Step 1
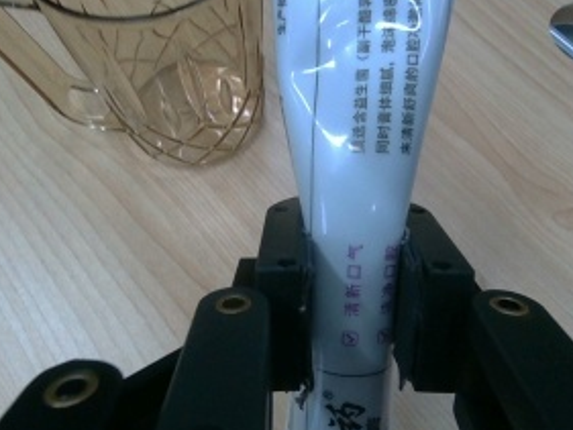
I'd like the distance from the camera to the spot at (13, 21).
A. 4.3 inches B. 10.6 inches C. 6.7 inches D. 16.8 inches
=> C. 6.7 inches
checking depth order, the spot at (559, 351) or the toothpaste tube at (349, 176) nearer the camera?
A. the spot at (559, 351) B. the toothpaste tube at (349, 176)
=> A. the spot at (559, 351)
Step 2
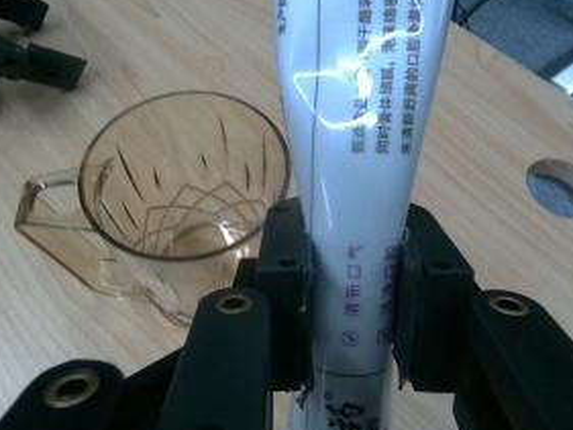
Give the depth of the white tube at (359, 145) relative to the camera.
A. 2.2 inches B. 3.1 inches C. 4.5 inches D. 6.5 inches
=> B. 3.1 inches
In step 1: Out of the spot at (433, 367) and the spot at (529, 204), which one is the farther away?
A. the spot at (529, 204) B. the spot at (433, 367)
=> A. the spot at (529, 204)
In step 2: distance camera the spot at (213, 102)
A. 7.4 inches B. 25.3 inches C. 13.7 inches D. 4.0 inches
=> A. 7.4 inches
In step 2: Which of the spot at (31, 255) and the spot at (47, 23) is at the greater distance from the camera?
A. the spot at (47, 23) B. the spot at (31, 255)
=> A. the spot at (47, 23)
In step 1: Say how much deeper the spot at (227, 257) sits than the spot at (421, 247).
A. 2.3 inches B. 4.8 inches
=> B. 4.8 inches
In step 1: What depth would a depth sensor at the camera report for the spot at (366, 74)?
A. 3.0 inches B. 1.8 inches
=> A. 3.0 inches
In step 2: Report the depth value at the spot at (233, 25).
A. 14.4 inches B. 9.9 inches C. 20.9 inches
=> A. 14.4 inches
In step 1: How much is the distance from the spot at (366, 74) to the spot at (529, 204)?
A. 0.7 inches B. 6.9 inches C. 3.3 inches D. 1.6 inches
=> B. 6.9 inches
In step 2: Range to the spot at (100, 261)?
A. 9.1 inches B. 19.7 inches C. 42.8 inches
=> A. 9.1 inches
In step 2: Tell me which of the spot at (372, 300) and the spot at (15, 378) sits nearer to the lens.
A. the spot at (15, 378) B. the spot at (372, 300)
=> B. the spot at (372, 300)
